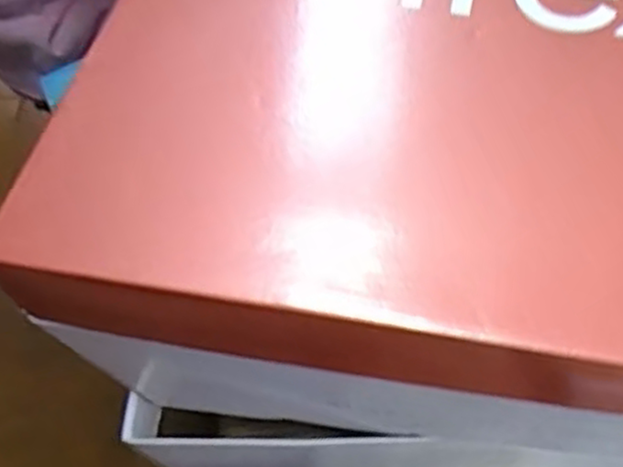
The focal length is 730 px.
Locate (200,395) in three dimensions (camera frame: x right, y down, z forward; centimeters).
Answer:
(-5.5, 8.5, 39.1)

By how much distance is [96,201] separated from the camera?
298 millimetres

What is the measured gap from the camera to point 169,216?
12.26 inches

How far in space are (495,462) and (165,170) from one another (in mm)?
251

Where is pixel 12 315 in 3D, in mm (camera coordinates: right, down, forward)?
(-531, 158, 1479)

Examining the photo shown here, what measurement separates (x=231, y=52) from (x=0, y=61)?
0.589 metres

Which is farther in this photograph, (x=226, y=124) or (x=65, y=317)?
(x=226, y=124)

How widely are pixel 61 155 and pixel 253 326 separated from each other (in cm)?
9.6

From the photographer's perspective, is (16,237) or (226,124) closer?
(16,237)

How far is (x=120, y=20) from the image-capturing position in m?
0.315

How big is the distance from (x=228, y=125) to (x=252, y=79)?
2.2cm

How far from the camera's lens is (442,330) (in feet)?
0.764

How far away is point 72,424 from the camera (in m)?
1.434

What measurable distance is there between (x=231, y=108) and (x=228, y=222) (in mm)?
46

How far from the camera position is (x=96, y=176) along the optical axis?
29.8cm

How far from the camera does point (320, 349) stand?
259 mm

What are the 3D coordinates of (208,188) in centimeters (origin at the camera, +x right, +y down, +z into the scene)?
(-3.9, -1.7, 31.4)

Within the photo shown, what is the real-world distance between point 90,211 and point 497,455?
262 millimetres

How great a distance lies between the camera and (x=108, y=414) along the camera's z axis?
142.0 cm

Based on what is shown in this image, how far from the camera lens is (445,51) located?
0.312 m
